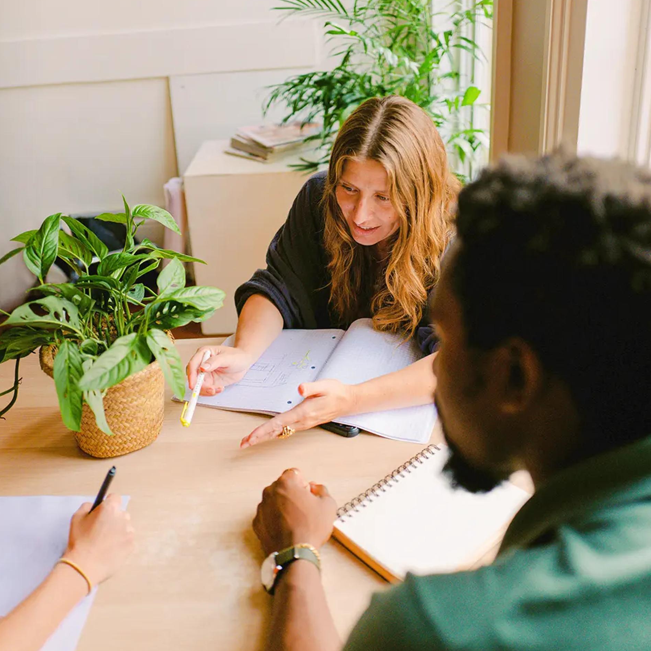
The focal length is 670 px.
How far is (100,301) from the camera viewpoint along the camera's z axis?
95 cm

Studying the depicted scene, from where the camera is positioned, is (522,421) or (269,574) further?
(269,574)

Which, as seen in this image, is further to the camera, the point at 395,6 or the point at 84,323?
the point at 395,6

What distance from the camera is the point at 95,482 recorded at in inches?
36.8

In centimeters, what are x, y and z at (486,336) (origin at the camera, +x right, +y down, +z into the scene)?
(12, 1, 49)

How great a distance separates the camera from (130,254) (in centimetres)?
95

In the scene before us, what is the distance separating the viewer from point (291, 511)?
2.65ft

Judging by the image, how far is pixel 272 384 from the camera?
1.14 meters

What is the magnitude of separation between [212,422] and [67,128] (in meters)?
2.54

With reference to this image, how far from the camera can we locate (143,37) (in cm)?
293

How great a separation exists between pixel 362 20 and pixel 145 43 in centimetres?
137

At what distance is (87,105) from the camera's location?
3.08 metres

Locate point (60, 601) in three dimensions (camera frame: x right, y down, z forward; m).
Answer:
(-0.28, 0.29, 0.72)

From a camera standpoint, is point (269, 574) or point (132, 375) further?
point (132, 375)

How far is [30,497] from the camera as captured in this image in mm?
905

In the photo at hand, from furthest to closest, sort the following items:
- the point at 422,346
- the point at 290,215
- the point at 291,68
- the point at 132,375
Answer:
the point at 291,68 > the point at 290,215 > the point at 422,346 > the point at 132,375

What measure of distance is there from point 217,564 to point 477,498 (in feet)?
1.07

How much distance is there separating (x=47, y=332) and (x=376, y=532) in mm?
499

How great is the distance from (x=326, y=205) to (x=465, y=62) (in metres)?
1.37

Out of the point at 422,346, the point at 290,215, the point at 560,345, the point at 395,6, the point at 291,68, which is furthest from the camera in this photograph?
the point at 291,68

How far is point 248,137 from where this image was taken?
2638 mm

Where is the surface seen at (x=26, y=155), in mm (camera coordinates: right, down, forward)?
(-1411, -801, 3177)

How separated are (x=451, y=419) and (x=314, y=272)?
0.95 meters
